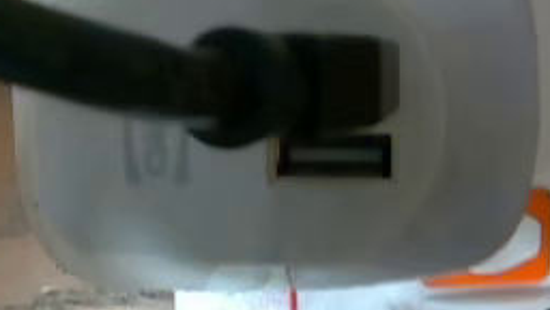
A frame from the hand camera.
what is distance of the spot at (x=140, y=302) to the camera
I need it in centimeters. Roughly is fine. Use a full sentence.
The range from the camera to the spot at (x=140, y=302) is 16 centimetres.
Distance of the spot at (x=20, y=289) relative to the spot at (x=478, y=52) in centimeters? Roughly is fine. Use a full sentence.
distance from the spot at (x=478, y=52) to the spot at (x=20, y=289) is roughly 12 centimetres
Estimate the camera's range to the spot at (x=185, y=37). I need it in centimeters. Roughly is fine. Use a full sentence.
The image puts the spot at (x=185, y=37) at a depth of 8 centimetres.
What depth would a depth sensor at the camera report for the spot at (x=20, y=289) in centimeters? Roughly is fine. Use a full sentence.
In camera coordinates, the spot at (x=20, y=289) has a depth of 16 centimetres.
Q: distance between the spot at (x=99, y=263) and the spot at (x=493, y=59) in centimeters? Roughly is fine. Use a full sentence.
A string stretched from the spot at (x=99, y=263) to the spot at (x=493, y=59) would measure 6 centimetres.
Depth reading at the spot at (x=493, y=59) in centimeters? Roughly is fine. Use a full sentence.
From where the picture was taken, the spot at (x=493, y=59) is about 8 centimetres away.
